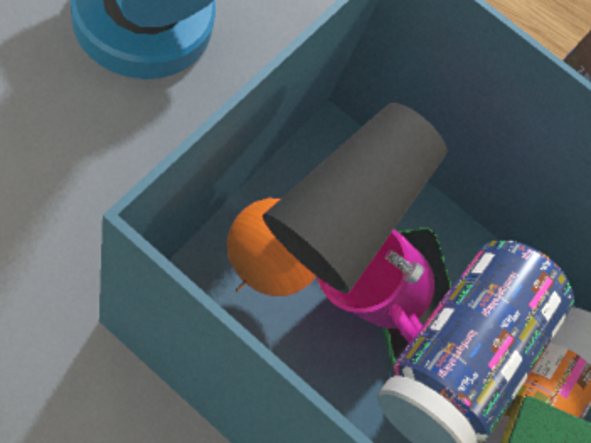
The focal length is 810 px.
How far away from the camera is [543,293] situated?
558 mm

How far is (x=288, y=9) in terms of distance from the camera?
2.610ft

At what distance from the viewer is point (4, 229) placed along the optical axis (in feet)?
2.13

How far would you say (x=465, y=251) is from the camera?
0.73 metres

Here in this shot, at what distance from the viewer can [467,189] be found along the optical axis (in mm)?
723

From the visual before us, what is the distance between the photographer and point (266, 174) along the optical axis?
718 millimetres

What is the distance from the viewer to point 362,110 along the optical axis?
0.74 m

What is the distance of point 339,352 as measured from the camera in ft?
2.20

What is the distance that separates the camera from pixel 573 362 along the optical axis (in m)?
0.65

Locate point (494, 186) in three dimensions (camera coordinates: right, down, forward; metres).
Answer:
(0.170, -0.031, 0.695)

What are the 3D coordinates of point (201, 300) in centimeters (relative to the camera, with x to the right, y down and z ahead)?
(-5.0, 4.2, 43.6)

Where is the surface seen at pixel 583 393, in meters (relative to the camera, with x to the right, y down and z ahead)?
(0.224, 0.133, 0.643)
